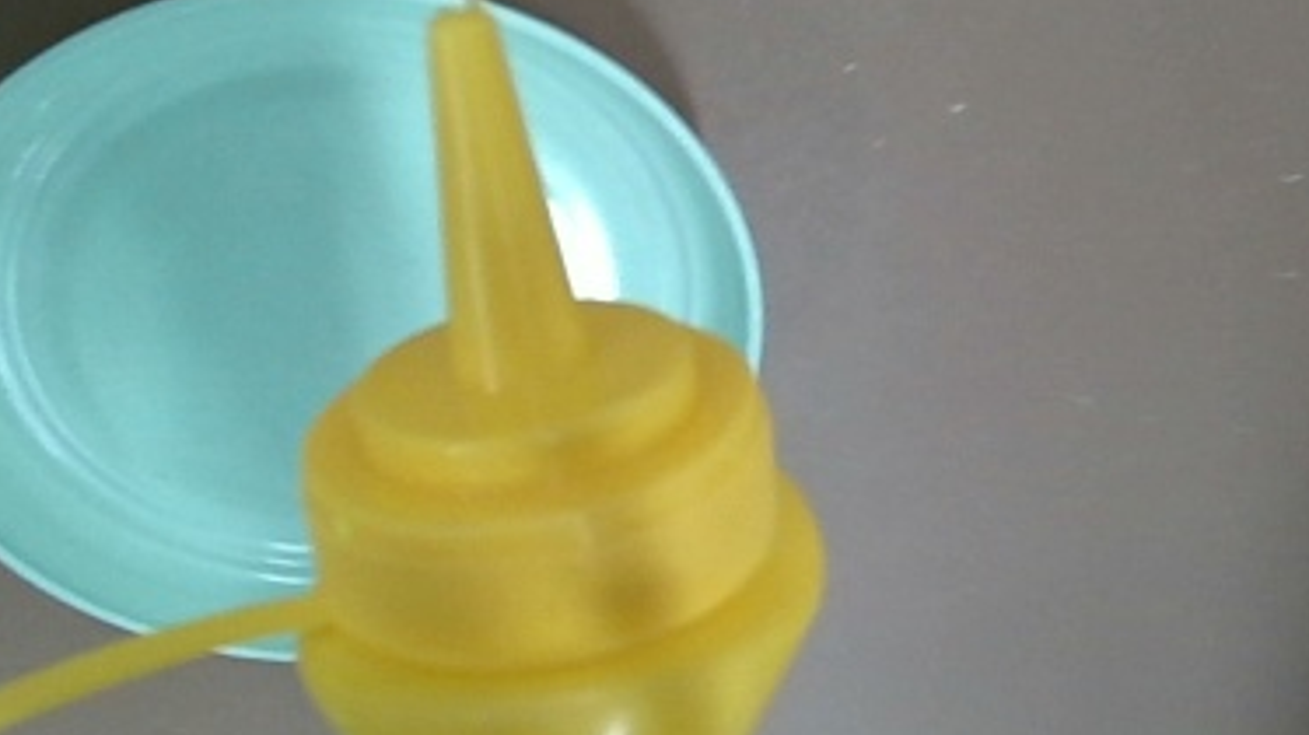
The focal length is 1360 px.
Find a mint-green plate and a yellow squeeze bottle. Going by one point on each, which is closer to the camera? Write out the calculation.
Mint-green plate: pixel (169, 236), depth ≈ 31.1 cm
Yellow squeeze bottle: pixel (565, 540), depth ≈ 10.4 cm
Compare the depths: 10.4 < 31.1
Closer: yellow squeeze bottle
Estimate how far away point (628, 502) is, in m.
0.104
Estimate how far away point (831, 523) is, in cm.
43.3
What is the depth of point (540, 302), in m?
0.103
